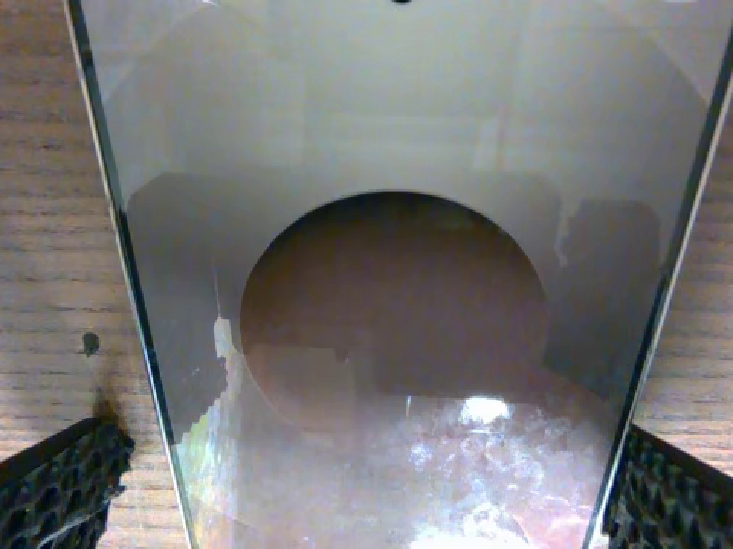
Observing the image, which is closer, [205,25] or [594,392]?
[205,25]

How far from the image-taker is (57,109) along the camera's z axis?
0.221 ft

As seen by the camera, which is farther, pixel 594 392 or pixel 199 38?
pixel 594 392

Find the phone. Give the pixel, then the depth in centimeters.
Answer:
[388,261], 7.3 centimeters

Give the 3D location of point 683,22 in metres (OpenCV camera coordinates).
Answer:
(0.039, -0.031, 0.061)

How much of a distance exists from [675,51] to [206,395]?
0.280 ft

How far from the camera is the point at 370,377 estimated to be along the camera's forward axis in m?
0.082

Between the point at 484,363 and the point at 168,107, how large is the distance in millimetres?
60

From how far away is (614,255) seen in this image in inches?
2.88

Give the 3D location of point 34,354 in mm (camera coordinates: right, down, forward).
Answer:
(-58, 14, 85)

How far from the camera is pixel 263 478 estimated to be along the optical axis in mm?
92

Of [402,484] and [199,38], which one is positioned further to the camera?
[402,484]

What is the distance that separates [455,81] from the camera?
2.47 inches

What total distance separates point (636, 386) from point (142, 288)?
82 mm

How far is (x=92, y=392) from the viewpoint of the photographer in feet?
0.291

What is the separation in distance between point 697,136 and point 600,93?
0.016 meters

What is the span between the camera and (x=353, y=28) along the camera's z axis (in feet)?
0.198

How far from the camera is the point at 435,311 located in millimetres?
76
